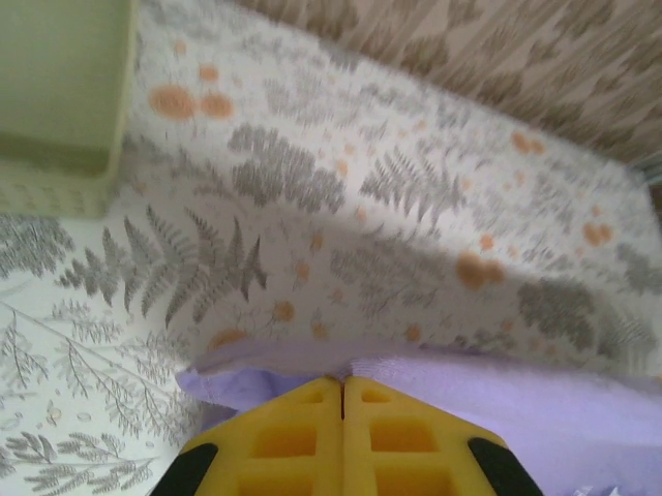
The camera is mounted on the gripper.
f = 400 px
[INFO] camera depth of point (241, 76): 42.2 cm
[INFO] point (74, 316)/point (405, 126) farther from lens: point (405, 126)
[INFO] point (261, 189) camera range: 38.8 cm
[INFO] point (162, 81) distance to camera: 37.9 cm
[INFO] point (497, 92) vs point (244, 427) closest: point (244, 427)
